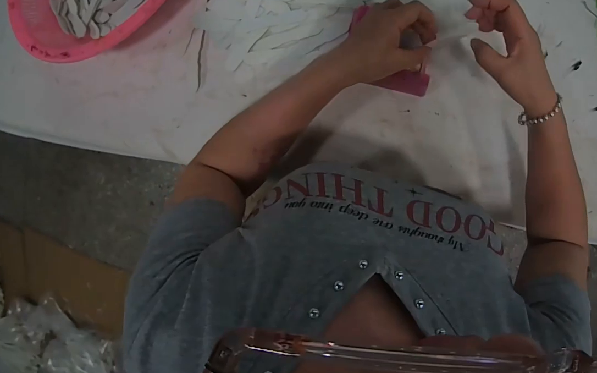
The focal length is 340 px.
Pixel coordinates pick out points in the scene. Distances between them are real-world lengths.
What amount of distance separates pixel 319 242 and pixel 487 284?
0.14m

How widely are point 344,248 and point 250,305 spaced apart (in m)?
0.08

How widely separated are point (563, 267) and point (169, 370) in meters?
0.37

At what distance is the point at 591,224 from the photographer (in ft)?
1.37

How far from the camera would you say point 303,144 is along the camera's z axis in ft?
1.41

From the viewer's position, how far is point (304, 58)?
41.6 cm

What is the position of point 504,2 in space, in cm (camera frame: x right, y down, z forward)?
(19.2, -18.0, 24.5)

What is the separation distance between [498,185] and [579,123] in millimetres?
195

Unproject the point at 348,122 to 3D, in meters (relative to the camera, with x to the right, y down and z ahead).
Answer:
(0.063, -0.081, 0.423)

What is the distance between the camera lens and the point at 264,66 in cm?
41.8

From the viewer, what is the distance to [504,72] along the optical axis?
0.888 feet

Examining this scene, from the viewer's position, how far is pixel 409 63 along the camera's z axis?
34.1 centimetres

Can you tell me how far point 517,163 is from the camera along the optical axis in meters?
0.41

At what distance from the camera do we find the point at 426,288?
0.22 metres

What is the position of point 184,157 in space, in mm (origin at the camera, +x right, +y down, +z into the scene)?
(-161, -39, 456)

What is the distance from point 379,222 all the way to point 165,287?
0.17 meters

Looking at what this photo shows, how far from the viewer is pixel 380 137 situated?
42.2 centimetres

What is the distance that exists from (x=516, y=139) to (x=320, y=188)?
32.8 cm
